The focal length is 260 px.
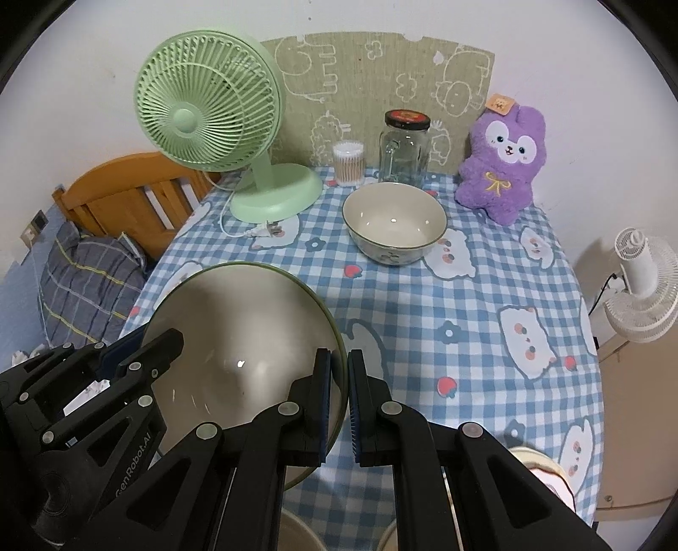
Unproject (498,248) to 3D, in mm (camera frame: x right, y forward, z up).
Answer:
(250, 346, 67)

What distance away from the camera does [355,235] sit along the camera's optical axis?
0.278 metres

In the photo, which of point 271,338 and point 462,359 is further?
point 462,359

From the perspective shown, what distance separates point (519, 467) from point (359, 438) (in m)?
0.048

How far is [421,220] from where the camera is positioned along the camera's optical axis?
321mm

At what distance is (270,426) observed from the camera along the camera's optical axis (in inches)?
2.64

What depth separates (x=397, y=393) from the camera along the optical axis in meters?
0.244

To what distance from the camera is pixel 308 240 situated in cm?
37.0

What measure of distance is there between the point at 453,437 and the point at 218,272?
0.467 ft

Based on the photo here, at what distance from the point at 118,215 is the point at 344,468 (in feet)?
3.193

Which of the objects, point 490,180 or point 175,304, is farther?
point 490,180

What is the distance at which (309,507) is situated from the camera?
7.15 inches

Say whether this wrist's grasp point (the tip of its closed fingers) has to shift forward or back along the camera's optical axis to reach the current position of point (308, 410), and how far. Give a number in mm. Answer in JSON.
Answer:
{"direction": "back", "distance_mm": 55}

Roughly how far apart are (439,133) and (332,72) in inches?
8.67

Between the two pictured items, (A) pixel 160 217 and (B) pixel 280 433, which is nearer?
(B) pixel 280 433

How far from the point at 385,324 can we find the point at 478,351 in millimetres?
113

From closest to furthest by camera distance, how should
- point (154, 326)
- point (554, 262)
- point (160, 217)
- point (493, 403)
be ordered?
point (154, 326) < point (493, 403) < point (554, 262) < point (160, 217)

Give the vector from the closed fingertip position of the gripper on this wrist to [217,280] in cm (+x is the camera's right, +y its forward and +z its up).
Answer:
(-7.2, 1.5, 4.3)

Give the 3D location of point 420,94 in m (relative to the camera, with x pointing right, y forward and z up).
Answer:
(0.141, 0.333, 0.334)

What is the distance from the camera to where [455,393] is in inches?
9.33

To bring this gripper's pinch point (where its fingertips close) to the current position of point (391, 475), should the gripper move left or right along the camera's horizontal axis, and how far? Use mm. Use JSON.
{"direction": "right", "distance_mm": 49}

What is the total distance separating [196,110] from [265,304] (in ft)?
0.794

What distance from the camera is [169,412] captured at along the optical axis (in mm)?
119

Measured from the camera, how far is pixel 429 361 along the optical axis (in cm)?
26.0

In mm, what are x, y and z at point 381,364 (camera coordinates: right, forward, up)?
(46, 263, -76)

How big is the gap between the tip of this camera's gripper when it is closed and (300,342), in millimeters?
24

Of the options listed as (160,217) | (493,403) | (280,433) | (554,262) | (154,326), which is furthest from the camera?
(160,217)
